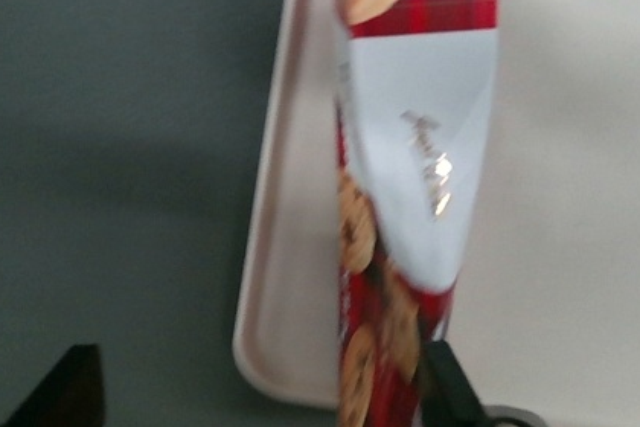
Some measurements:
<question>How far in the gripper's pointing direction does the tray at column 619, row 296 lie beyond the fingertips? Round it. Use a full sentence.</question>
<answer>Measured along the approach axis, the fingertips are short of the tray at column 619, row 296 by 12 centimetres.</answer>
<question>hmm, the tray at column 619, row 296... left of my hand or right? Use a full sentence.</question>
<answer>Relative to the gripper, the tray at column 619, row 296 is on the right.</answer>
